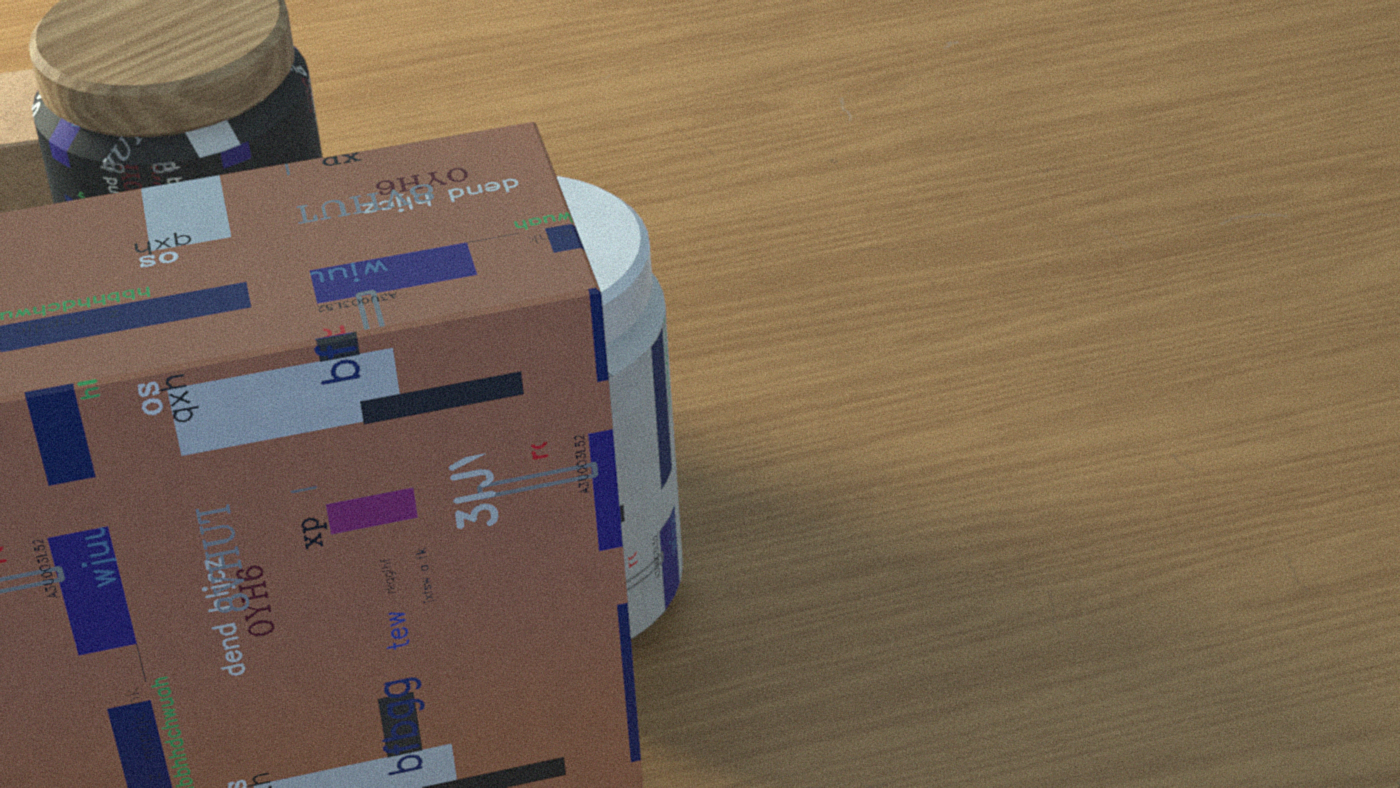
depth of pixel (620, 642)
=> 49.8 centimeters
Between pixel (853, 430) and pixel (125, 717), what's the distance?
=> 28.3 centimeters
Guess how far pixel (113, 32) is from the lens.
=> 65.6 centimeters
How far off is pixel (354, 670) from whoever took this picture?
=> 48.5 centimeters
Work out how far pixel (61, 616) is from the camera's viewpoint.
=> 46.1 centimeters
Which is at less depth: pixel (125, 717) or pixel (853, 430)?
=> Pixel (125, 717)
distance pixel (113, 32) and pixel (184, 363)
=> 24.5 centimeters
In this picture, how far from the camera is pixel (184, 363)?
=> 43.6 centimeters
